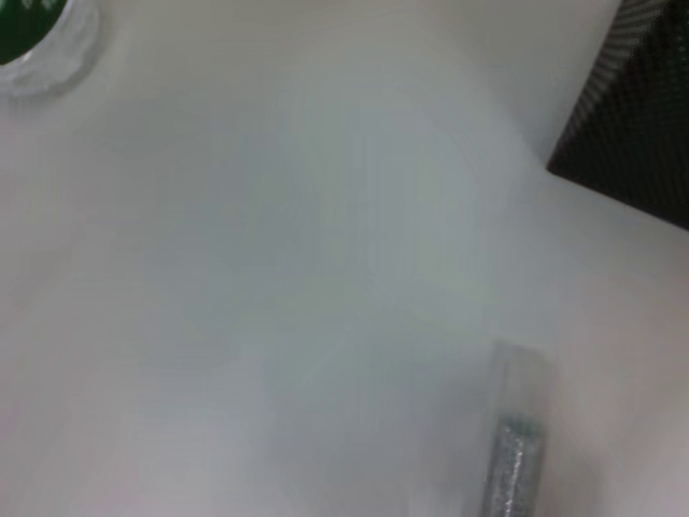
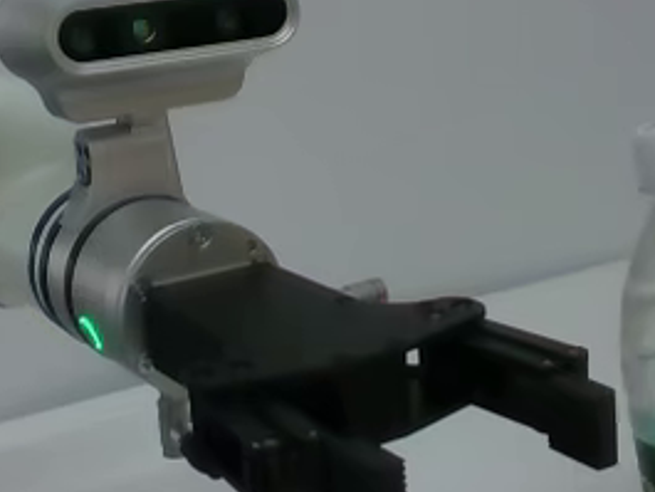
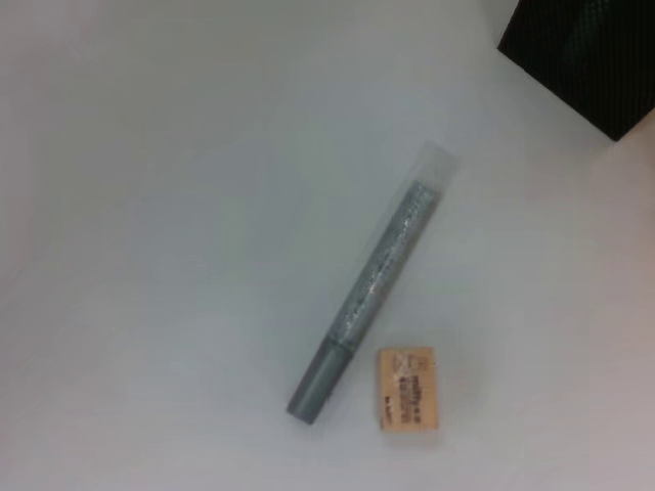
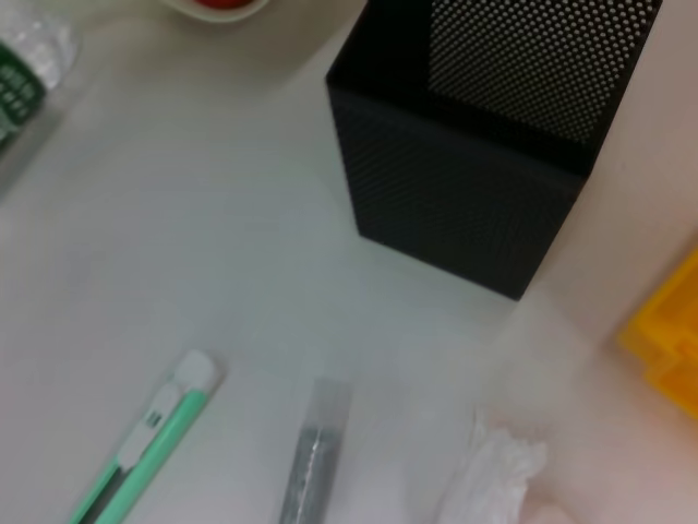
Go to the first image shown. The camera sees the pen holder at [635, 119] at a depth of 0.158 metres.
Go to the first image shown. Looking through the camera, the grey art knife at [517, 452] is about 0.189 metres away.
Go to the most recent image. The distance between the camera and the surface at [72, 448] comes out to 0.252 metres.
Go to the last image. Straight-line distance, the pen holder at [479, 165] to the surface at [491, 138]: 0.008 metres.
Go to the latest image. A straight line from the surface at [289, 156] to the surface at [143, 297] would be 0.085 metres long.
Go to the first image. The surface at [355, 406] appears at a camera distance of 0.202 metres.
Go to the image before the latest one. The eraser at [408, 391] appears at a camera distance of 0.235 metres.
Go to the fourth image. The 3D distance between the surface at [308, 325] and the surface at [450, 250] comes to 0.065 metres.
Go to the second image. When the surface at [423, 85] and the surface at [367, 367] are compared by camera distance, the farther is the surface at [423, 85].
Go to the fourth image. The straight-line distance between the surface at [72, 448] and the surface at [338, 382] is 0.103 metres.
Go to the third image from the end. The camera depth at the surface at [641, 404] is 0.473 metres.
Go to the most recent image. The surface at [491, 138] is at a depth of 0.167 metres.
